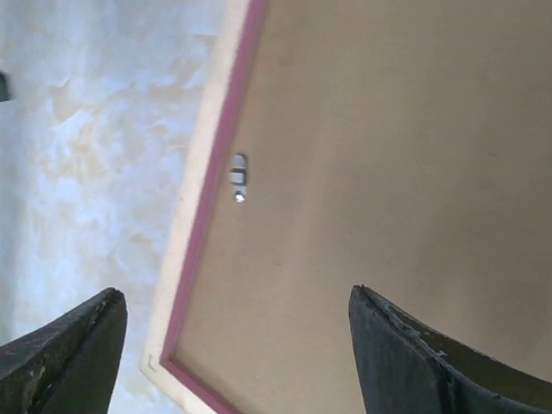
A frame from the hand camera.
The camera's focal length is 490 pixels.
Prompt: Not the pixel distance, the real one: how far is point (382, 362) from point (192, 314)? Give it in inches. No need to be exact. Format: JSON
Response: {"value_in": 7}

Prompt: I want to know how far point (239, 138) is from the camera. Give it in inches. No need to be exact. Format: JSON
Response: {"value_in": 9}

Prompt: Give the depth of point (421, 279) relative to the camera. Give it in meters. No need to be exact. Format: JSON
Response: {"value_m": 0.20}

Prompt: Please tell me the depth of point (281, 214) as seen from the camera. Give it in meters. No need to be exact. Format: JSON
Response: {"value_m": 0.23}

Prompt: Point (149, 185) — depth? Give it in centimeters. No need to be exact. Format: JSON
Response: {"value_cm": 29}

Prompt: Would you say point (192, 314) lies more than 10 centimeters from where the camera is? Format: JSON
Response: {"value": true}

